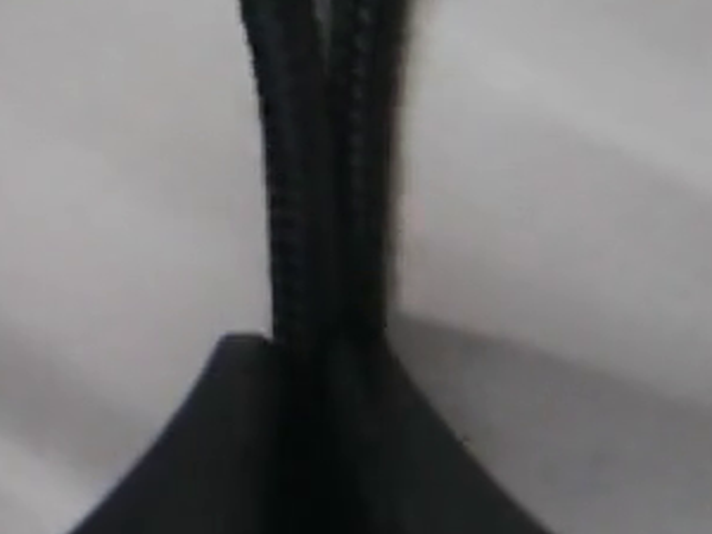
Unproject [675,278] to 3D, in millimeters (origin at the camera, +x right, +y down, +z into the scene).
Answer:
(30, 1, 116)

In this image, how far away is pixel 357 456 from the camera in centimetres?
9.4

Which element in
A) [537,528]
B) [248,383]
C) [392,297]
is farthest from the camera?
[392,297]

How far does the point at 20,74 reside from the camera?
0.129 metres

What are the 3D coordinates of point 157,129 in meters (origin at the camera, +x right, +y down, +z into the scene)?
(-0.022, -0.015, 0.127)

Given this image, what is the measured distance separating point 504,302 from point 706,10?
36mm

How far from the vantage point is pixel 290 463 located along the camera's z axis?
0.390 ft

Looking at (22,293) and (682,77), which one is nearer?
(682,77)

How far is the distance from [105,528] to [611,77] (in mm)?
61

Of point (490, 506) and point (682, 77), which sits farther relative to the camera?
point (682, 77)

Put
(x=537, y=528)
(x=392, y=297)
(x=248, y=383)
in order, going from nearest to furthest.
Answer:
(x=537, y=528) → (x=248, y=383) → (x=392, y=297)

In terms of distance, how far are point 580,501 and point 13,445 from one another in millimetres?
72

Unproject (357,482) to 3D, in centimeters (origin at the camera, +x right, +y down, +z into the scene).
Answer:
(0.0, 1.6, 9.2)

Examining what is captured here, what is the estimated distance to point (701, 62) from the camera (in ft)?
0.349

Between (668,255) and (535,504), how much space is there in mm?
33

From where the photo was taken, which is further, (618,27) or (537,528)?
(618,27)

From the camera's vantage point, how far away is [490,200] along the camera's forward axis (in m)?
0.118

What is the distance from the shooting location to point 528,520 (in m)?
0.085

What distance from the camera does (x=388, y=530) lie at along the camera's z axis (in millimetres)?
82

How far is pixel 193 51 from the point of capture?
0.122 meters

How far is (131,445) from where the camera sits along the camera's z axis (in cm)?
14.7

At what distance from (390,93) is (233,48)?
18 mm
